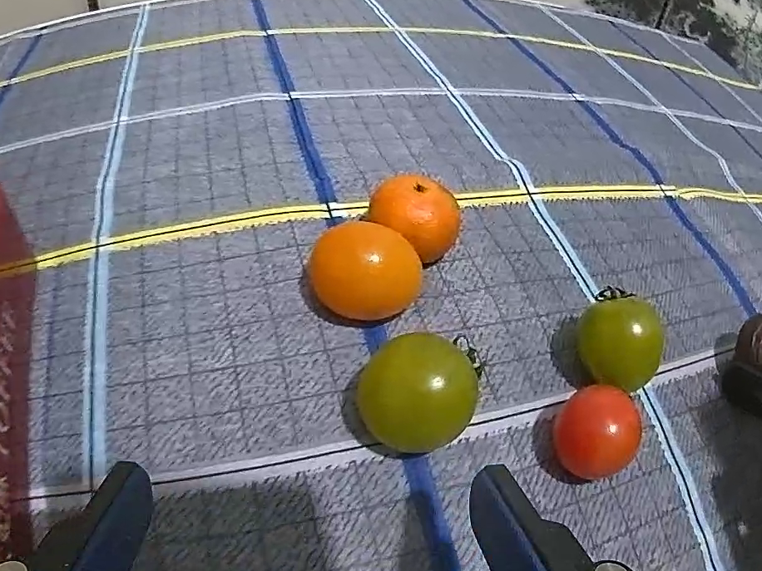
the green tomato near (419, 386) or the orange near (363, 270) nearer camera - the green tomato
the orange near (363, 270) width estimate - 4.0 cm
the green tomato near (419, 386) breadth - 3.3 cm
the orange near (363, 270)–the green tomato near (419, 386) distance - 4.9 cm
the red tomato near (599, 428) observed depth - 13.6 cm
